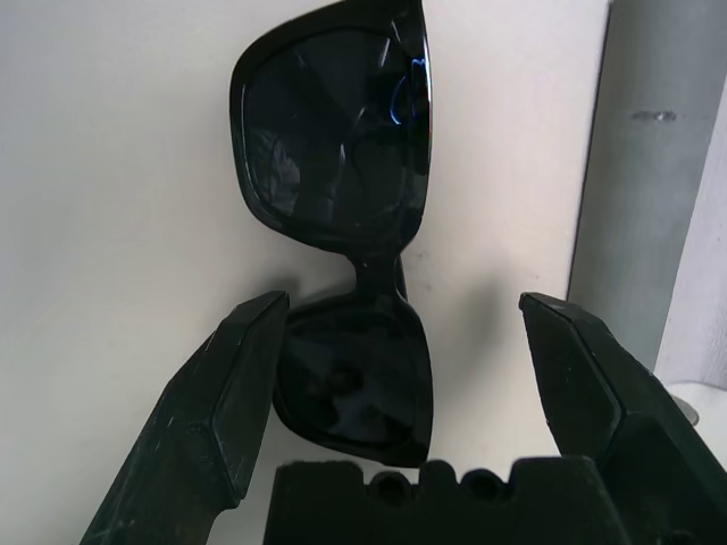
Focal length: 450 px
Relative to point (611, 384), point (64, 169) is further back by 0.031 m.
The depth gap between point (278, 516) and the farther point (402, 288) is 0.077 m.
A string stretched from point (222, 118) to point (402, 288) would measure 0.070 m.
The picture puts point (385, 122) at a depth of 0.114 m.
